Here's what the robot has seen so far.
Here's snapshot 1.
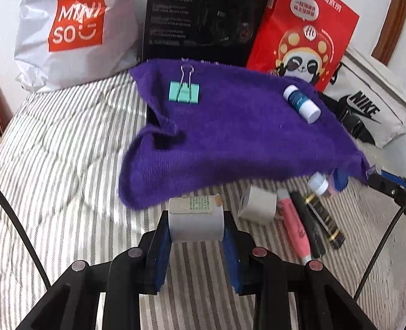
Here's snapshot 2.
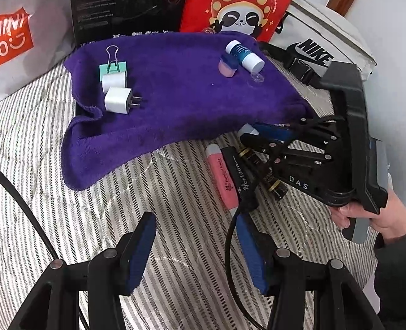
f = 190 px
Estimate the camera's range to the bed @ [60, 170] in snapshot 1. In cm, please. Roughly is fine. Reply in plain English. 16 cm from the camera.
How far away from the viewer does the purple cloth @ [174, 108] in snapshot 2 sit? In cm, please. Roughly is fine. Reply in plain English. 24 cm or so.
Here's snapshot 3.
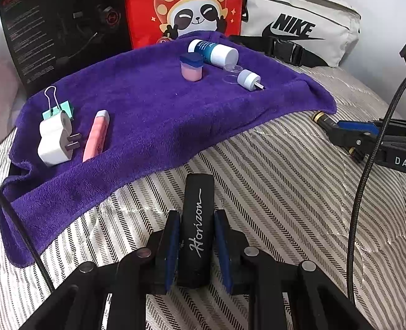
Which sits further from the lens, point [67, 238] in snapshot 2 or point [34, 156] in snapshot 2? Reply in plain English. Probably point [34, 156] in snapshot 2.
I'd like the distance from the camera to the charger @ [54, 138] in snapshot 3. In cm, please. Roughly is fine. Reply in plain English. The depth is 13 cm.
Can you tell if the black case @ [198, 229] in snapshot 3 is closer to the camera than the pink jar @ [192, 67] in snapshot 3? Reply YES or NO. YES
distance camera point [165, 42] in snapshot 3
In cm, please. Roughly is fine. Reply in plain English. 26 cm, roughly.
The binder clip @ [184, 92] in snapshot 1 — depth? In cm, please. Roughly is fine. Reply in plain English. Depth: 25 cm.
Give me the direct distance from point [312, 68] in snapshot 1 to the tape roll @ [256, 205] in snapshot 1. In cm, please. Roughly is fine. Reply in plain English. It's about 37 cm.
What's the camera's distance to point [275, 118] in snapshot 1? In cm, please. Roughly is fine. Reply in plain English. Somewhere near 28 cm.
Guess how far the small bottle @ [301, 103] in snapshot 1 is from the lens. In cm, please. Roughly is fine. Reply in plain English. I'd say 30 cm.
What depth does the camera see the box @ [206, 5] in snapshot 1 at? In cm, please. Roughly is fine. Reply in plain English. The box @ [206, 5] in snapshot 1 sits about 24 cm away.
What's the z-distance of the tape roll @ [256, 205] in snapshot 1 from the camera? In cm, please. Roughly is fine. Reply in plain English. Somewhere near 16 cm.
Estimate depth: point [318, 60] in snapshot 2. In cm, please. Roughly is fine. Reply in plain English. Point [318, 60] in snapshot 2 sits about 36 cm away.
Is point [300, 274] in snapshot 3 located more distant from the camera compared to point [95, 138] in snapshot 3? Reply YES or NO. NO
